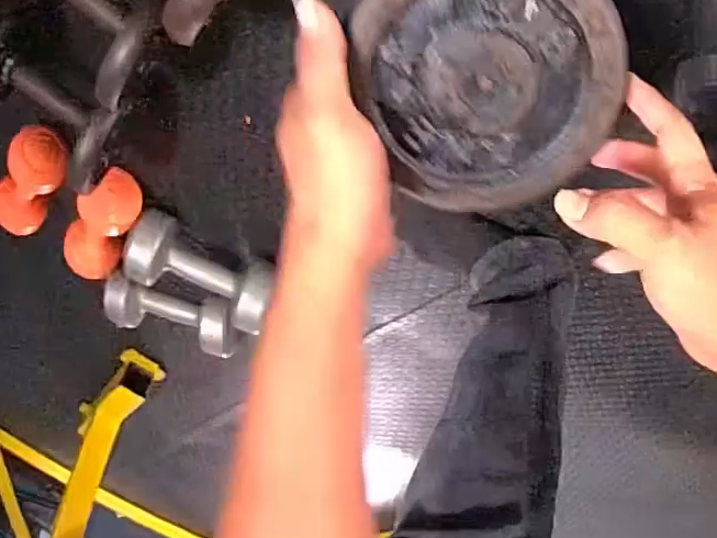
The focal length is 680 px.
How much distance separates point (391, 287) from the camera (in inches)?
35.23

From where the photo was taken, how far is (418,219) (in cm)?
77.2

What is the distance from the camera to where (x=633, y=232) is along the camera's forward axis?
263mm

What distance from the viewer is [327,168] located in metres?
0.297

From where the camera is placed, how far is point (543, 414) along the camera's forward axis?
597 millimetres

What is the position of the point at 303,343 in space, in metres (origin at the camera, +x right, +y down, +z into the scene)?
(-0.026, 0.033, 0.305)

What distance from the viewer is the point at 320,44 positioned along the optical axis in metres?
0.289

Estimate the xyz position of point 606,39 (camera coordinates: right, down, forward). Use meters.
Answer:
(0.111, -0.106, 0.284)

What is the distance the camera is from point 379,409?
1.180 meters

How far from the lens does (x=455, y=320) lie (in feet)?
2.906

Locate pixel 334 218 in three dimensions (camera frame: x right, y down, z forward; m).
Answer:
(-0.011, -0.022, 0.302)

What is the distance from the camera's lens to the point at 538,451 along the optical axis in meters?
0.573
